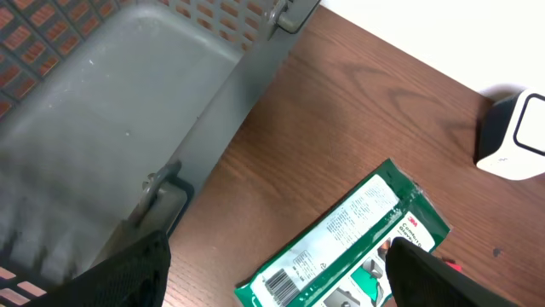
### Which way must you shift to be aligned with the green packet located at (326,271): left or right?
right

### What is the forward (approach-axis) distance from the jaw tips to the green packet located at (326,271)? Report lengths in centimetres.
18.2 cm

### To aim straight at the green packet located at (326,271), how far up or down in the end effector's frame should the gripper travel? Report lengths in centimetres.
22.1 cm down

